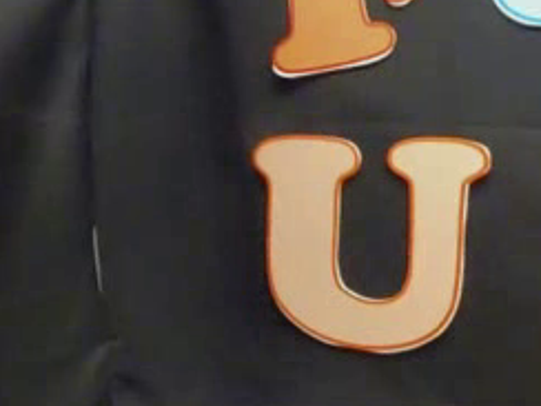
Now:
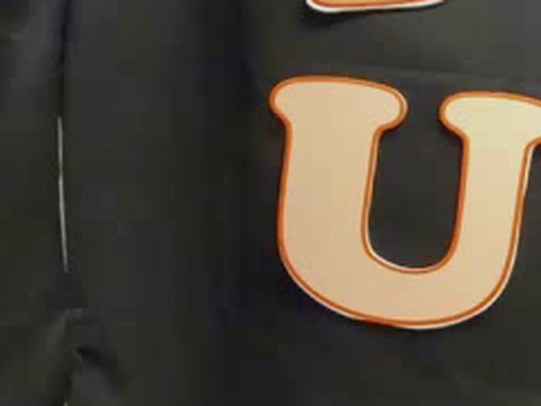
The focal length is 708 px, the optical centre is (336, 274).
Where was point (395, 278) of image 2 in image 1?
[363, 308]
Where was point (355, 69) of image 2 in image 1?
[317, 126]
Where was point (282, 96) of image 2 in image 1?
[262, 154]
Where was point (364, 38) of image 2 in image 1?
[324, 96]
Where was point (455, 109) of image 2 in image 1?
[400, 155]
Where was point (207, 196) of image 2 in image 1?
[210, 242]
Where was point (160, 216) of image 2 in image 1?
[174, 261]
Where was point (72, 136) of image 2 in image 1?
[100, 197]
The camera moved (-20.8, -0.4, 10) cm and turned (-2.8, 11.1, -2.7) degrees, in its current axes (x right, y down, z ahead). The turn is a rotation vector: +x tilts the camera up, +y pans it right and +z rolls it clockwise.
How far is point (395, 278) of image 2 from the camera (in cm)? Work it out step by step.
Match in image 1: (363, 308)
Lens distortion: small
Without the rotation = (363, 308) rotated by (2.8, -11.1, 2.7) degrees = (224, 271)
Disparity in x = 224 − 395 = -171 px
Pixels from centre = 224 − 336 = -112 px
Depth = (focal length × move right − pixels from centre × move ahead) ÷ disparity = (708 × (-20.8) − (-112) × 10) ÷ (-171) = (-14726.4 − (-1120)) ÷ (-171) = -13606.4 ÷ (-171) = 79.6 cm
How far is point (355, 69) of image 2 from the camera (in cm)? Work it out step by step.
Match in image 1: (317, 126)
Lens distortion: too large to triangulate
Estimated depth ≈ 77.5 cm
